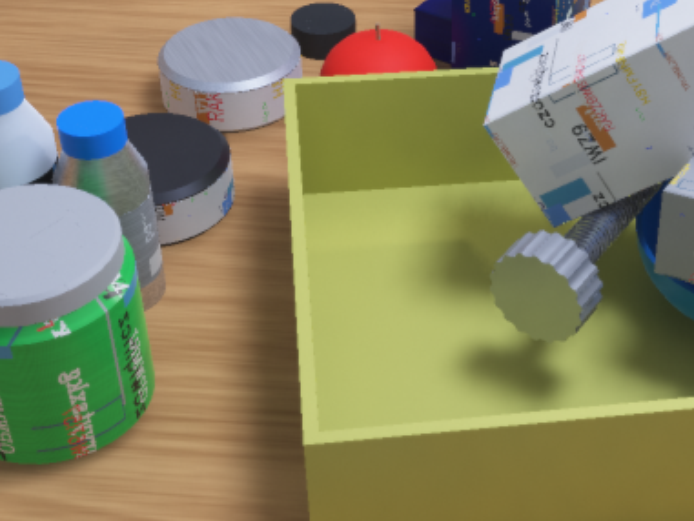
In this image, the depth of the cap at (321,28) is roughly 85.8 cm.
From where the picture was taken, the surface at (607,478) is about 53.3 cm away.
The estimated distance from the cap at (321,28) to the can at (228,73) is 9.6 cm.
Straight-line distance, the surface at (6,316) to the surface at (607,478): 24.8 cm.
The distance separating the surface at (571,421) and the surface at (474,447) is roughly 3.8 cm.
Between the can at (228,73) and the surface at (474,447), the one lying at greater depth is the can at (228,73).
The real-world distance between the surface at (62,452) and the surface at (447,141) is approximately 26.7 cm.
